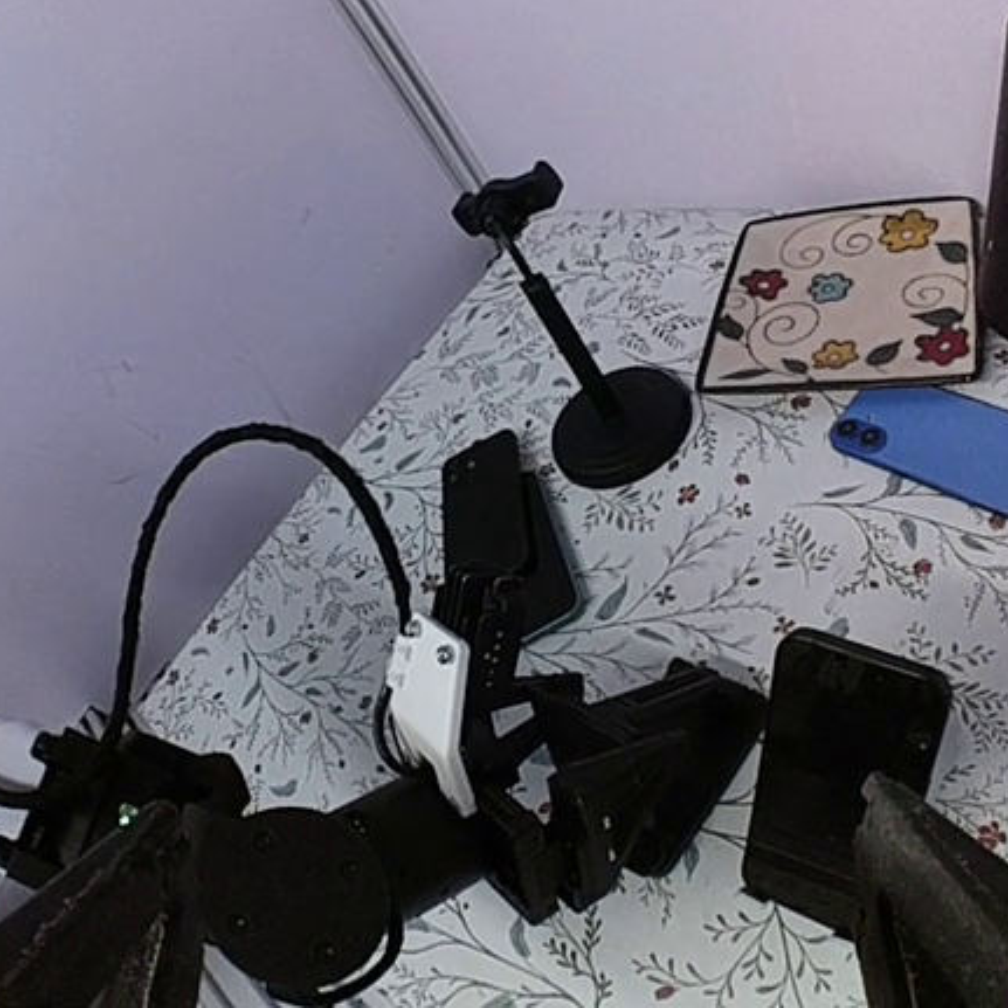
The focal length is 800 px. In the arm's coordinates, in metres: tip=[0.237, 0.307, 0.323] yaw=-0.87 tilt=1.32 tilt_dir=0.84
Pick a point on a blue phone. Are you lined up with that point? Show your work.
Blue phone: at (988, 457)
Where the gripper would land if lowered straight down: (850, 1005)
Offset right in the picture ≈ 0.160 m
Offset up in the picture ≈ 0.273 m
Picture right, in the arm's axes = (cos(yaw), sin(yaw)) = (cos(-0.87), sin(-0.87)) = (0.645, -0.764)
Picture up, in the arm's axes = (-sin(yaw), cos(yaw)) = (0.764, 0.645)
Move = offset right * picture right + offset up * picture up = 0.160 * (0.645, -0.764) + 0.273 * (0.764, 0.645) = (0.312, 0.054) m
Goal = tip + move = (0.237, 0.307) + (0.312, 0.054) = (0.549, 0.361) m
Distance to move = sqrt(0.312^2 + 0.054^2) = 0.317 m
Lined up (within 0.02 m)? 0.317 >= 0.02, so no
